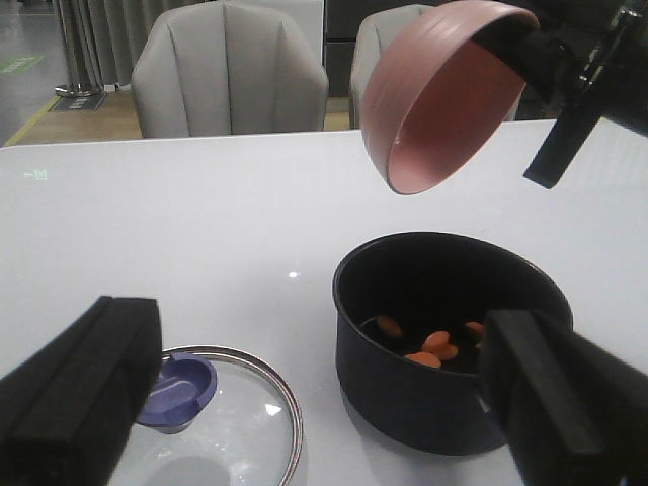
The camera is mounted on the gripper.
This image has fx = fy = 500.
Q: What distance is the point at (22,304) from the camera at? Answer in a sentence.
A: From the lens, the point at (22,304) is about 47.9 cm away.
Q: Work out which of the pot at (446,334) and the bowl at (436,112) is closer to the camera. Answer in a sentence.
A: Between the pot at (446,334) and the bowl at (436,112), the one more in the foreground is the bowl.
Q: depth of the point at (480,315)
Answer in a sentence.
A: Looking through the camera, the point at (480,315) is about 44.3 cm away.
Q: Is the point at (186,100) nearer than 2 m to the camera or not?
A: yes
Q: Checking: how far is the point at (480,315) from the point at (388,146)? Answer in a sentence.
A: A straight line from the point at (480,315) to the point at (388,146) would be 22.8 cm long.
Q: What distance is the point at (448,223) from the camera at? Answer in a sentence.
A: The distance between the lens and the point at (448,223) is 63.7 cm.
